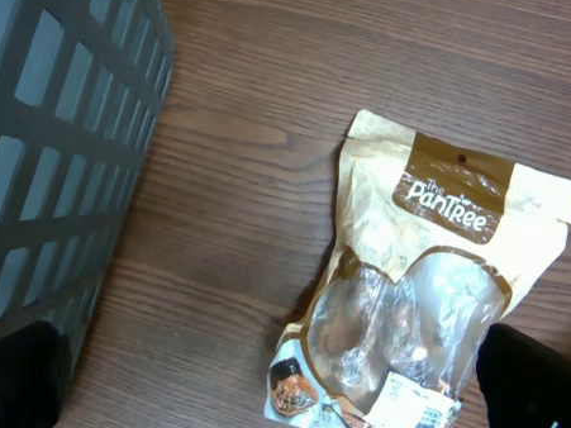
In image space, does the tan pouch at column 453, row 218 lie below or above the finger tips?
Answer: The tan pouch at column 453, row 218 appears above the finger tips in the picture.
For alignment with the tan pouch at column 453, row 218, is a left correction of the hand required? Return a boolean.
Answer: false
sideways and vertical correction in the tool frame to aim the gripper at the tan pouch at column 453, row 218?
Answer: The gripper should go 5.1 inches right and 2.3 inches down.
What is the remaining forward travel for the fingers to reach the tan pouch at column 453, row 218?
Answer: Around 6.8 inches forward.
